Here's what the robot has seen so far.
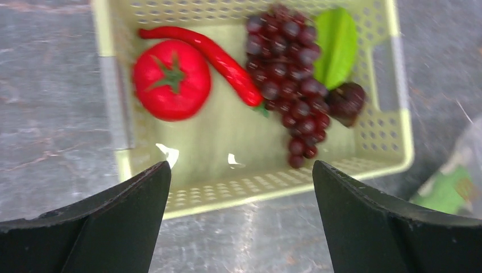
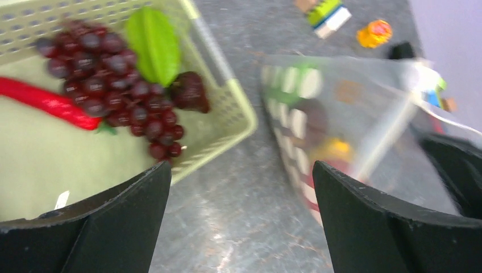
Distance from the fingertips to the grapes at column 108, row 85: nineteen centimetres.
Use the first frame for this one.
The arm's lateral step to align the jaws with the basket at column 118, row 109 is ten centimetres to the left.
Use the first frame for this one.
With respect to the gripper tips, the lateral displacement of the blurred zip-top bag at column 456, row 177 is twenty-eight centimetres to the right.
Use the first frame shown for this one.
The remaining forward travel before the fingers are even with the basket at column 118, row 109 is seven centimetres.
